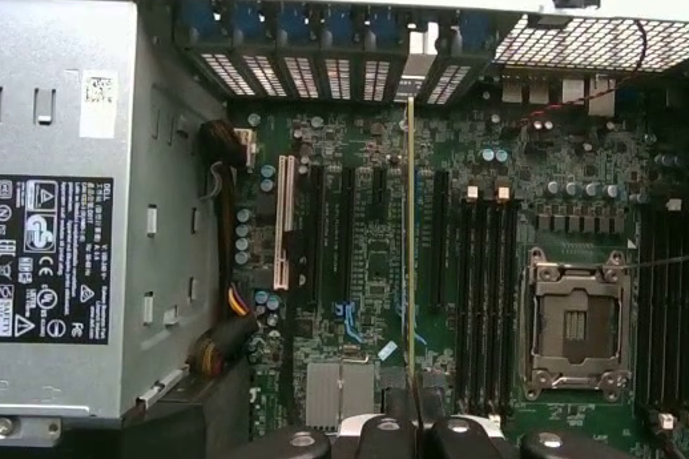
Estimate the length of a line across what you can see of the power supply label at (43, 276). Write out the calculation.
Real size ≈ 6.3 cm
Edges: (41, 343), (46, 178)
Apparent size = √((46 - 41)² + (343 - 178)²) = 165 px
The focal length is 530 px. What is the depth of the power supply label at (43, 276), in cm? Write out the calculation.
Distance = focal length · real size / apparent size = 530 · 6.3 / 165 = 20.2 cm
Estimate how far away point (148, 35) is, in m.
0.213
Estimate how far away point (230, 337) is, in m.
0.280
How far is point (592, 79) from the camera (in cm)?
33.0
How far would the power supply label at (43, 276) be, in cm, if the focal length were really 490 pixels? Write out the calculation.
Distance = focal length · real size / apparent size = 490 · 6.3 / 165 = 18.7 cm
